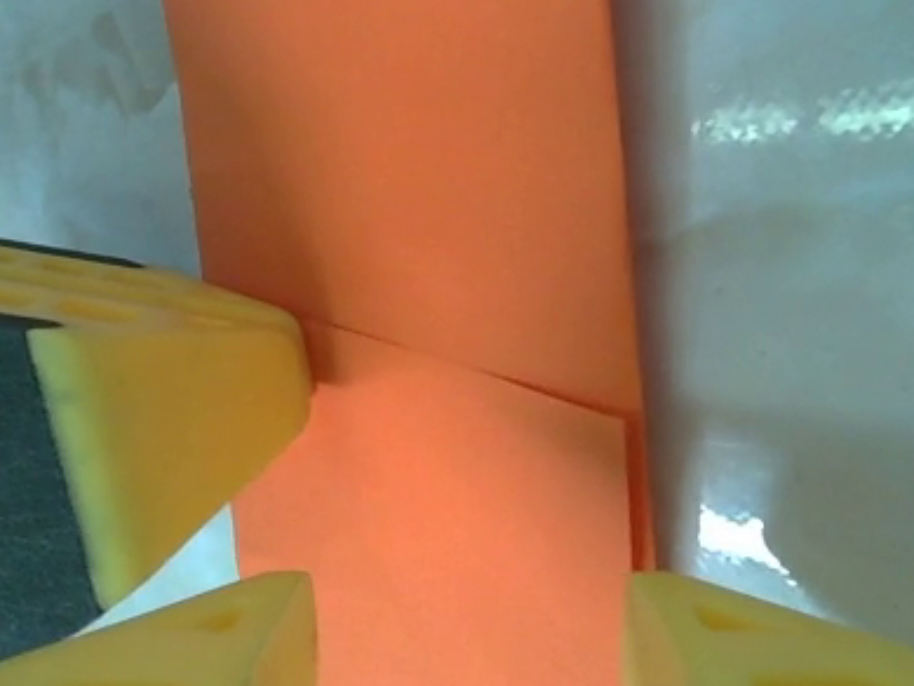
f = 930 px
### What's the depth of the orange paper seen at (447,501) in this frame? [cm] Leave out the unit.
13.2

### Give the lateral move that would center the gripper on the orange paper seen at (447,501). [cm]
0.3 left

